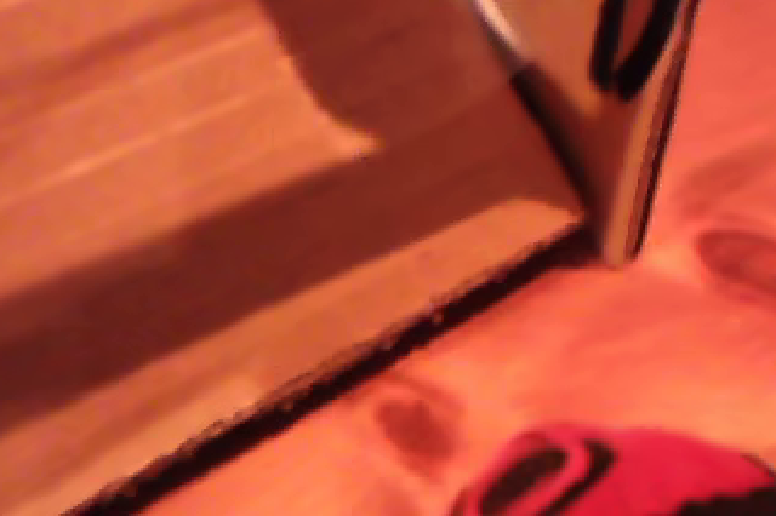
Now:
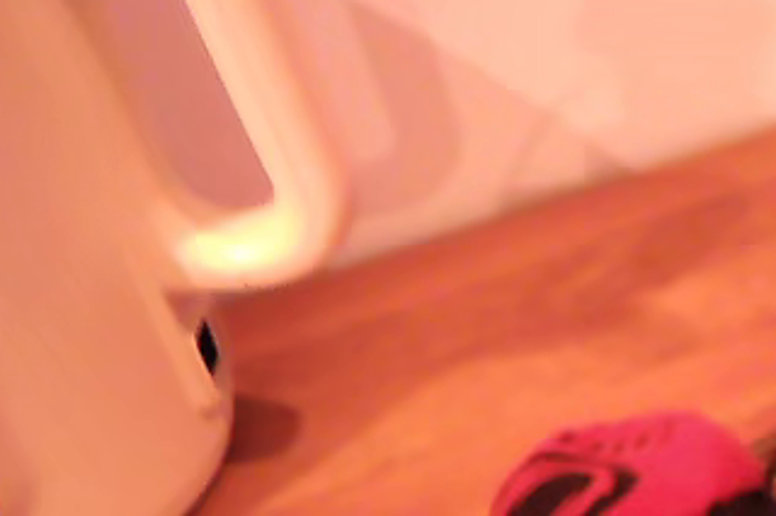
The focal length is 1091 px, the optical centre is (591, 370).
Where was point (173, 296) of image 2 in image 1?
out of view
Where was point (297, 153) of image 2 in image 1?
out of view
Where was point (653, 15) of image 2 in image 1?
out of view
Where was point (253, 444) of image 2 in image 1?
out of view
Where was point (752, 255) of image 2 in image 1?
out of view
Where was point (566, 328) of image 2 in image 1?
out of view
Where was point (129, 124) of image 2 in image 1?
out of view
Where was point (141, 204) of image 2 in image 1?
out of view
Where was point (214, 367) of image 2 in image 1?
out of view
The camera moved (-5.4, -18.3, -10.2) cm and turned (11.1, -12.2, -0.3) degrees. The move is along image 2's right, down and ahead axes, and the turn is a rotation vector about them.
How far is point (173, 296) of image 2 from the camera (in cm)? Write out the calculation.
In image 1: out of view, so can't triangulate
Depth by eye: about 37.4 cm
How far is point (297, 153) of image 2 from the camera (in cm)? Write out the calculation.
In image 1: out of view, so can't triangulate
Depth by eye: about 33.8 cm
